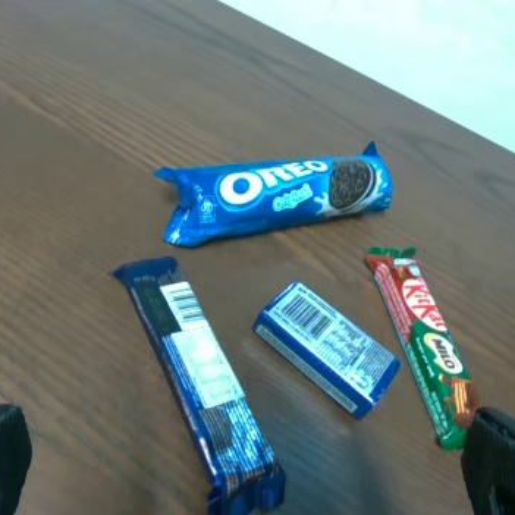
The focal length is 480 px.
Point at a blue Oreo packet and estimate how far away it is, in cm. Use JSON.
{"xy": [244, 198], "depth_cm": 29.7}
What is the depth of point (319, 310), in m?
0.271
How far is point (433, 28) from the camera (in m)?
0.541
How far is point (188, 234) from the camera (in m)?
0.294
